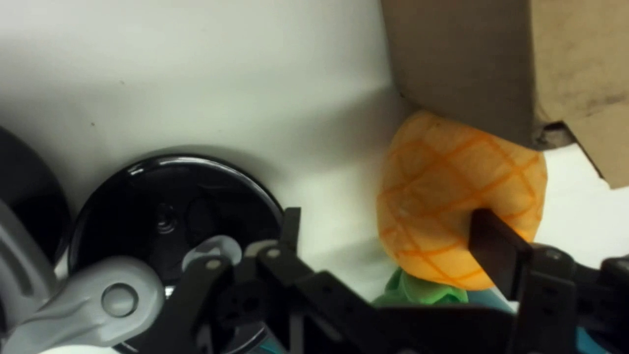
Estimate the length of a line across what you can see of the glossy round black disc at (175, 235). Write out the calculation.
Physical size ~ 7.1 cm
Edge pixels: (169, 287), (186, 155)
Apparent size = sqrt((186 - 169)**2 + (287 - 155)**2) = 133 px
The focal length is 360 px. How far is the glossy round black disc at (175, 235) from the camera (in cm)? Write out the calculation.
Distance = focal length * physical size / apparent size = 360 * 7.1 / 133 = 19.2 cm
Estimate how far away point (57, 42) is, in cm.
15.9
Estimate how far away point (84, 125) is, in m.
0.17
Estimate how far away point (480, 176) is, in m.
0.15
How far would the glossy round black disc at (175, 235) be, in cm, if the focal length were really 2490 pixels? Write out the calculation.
Distance = focal length * physical size / apparent size = 2490 * 7.1 / 133 = 132.9 cm
